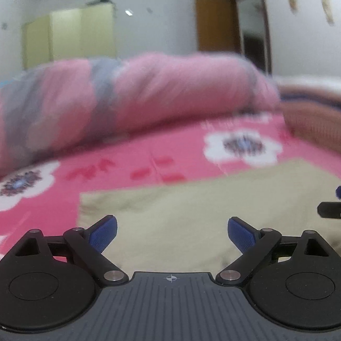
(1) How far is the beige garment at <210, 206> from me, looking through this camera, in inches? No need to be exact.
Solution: 10in
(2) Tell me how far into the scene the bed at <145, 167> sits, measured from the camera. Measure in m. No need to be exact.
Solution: 0.45m
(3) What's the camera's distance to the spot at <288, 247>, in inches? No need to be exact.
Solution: 3in
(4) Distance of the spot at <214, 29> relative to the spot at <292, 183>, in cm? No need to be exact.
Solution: 254cm
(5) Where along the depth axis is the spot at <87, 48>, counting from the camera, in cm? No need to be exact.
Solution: 166cm
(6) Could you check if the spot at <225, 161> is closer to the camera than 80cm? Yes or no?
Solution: Yes
